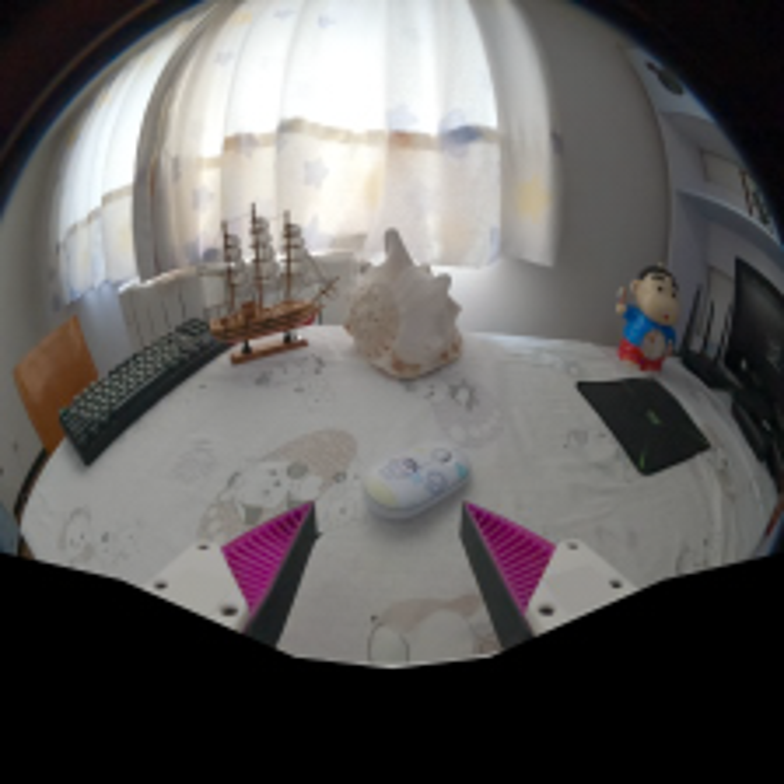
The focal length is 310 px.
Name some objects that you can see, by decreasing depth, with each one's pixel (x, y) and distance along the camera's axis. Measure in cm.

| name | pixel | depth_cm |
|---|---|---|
| wooden model ship | [267, 292] | 41.9 |
| large conch shell | [404, 316] | 39.8 |

